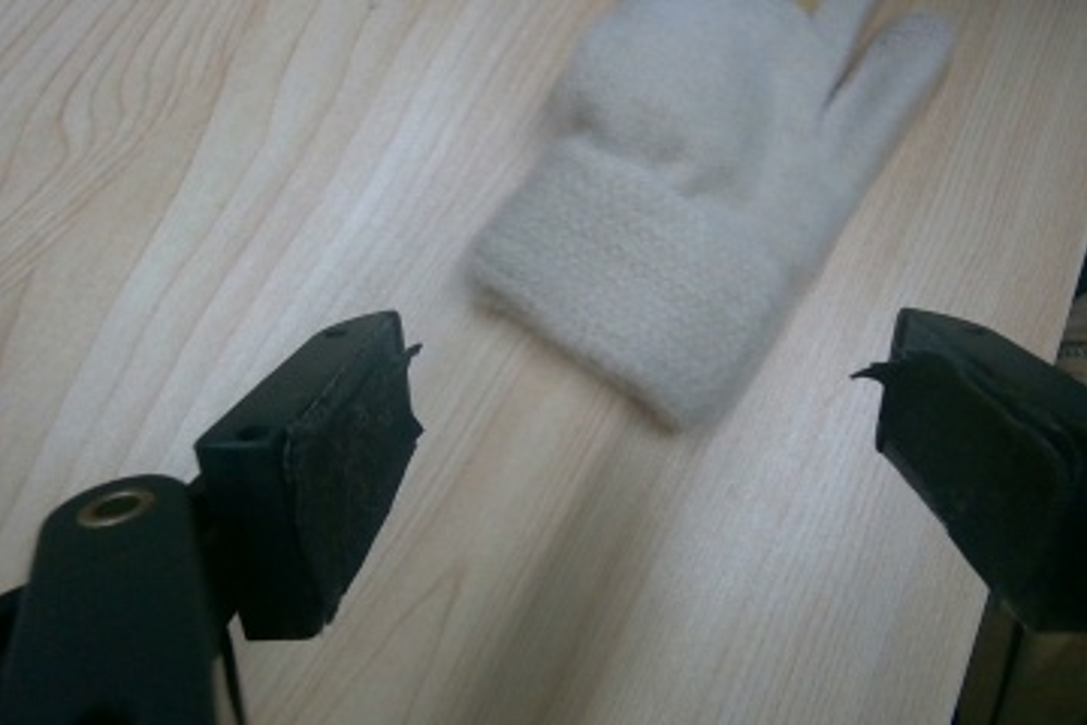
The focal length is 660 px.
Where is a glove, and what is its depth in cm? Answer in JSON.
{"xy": [674, 285], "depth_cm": 16.6}
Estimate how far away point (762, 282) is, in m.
0.17
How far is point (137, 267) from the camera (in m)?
0.17
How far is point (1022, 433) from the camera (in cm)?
7.0
